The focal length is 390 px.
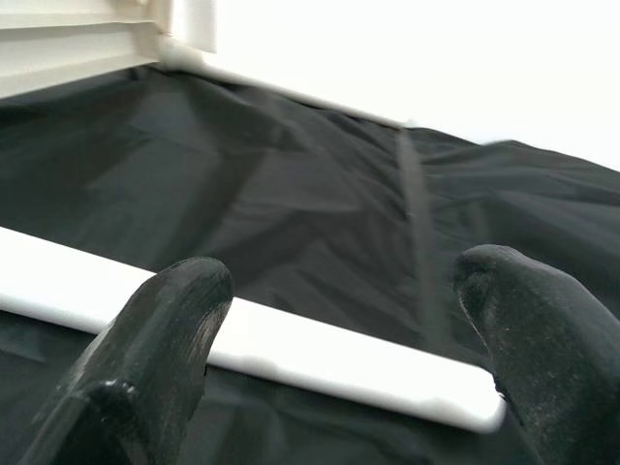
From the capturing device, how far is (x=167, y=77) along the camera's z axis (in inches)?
20.53

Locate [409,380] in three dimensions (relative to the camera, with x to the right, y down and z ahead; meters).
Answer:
(0.040, 0.061, 0.154)

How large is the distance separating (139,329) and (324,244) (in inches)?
7.77

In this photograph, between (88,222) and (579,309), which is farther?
(88,222)

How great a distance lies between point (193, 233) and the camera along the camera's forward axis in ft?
0.783

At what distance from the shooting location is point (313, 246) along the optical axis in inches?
9.95

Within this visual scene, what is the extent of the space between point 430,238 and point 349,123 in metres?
0.272

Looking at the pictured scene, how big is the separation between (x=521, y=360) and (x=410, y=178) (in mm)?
328

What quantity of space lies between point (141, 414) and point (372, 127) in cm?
51.6

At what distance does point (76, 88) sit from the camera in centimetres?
40.0

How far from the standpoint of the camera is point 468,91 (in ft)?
1.837

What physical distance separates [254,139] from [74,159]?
157mm

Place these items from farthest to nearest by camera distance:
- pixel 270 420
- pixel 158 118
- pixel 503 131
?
1. pixel 503 131
2. pixel 158 118
3. pixel 270 420

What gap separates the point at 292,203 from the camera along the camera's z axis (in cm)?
28.9

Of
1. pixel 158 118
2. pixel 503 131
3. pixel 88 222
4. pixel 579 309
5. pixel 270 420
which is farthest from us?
pixel 503 131

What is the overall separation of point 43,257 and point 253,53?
1.652 feet

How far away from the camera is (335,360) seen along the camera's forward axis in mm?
157

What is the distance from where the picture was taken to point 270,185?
0.306 meters

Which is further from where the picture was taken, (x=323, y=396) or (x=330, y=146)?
(x=330, y=146)

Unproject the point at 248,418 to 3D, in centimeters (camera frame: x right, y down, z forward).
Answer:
(-2.1, 7.0, 14.2)

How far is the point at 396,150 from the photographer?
467mm

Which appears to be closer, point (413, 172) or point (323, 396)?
point (323, 396)

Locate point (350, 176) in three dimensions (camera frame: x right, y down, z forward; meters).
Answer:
(0.039, -0.045, 0.352)
